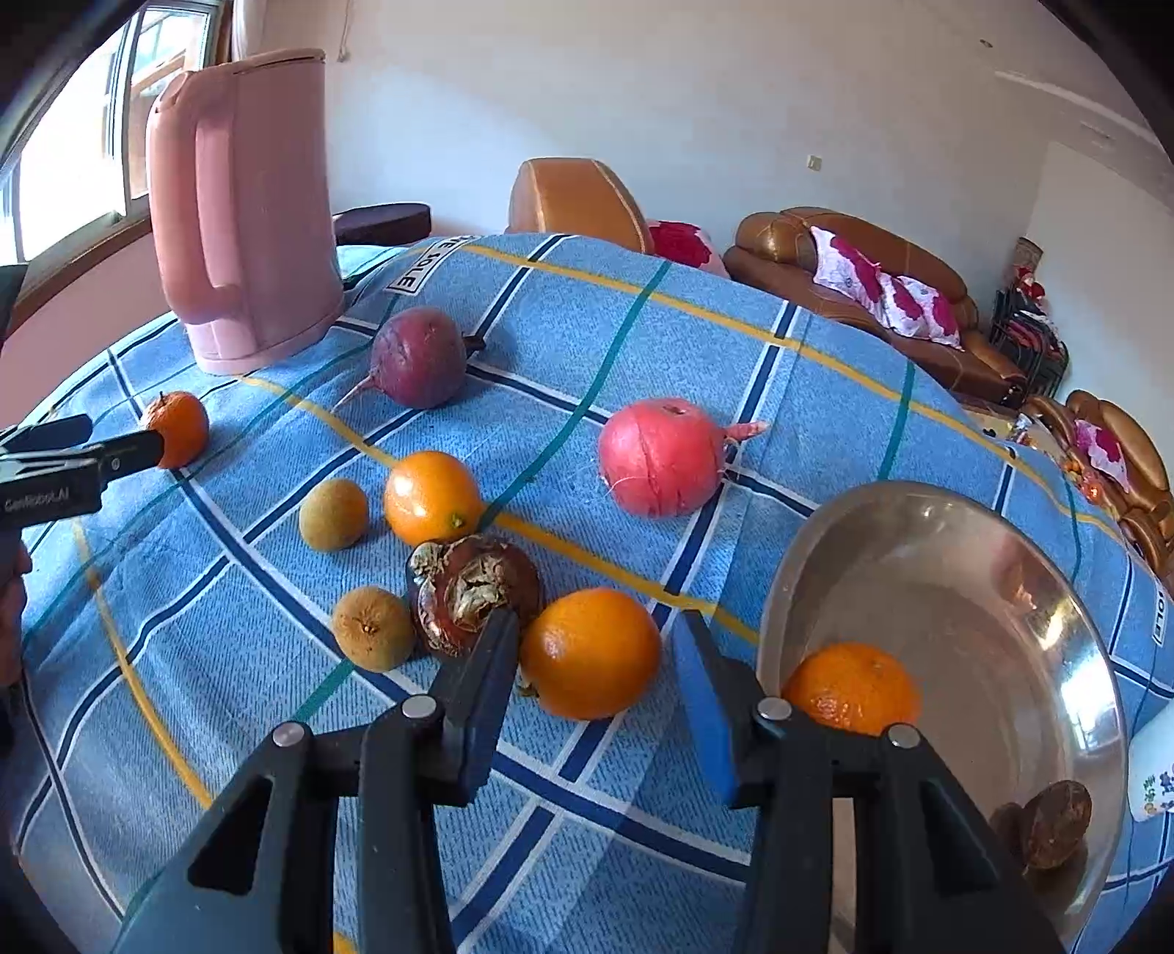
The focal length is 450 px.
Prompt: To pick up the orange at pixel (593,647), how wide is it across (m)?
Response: 0.035 m

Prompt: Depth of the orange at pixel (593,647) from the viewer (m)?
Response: 0.106 m

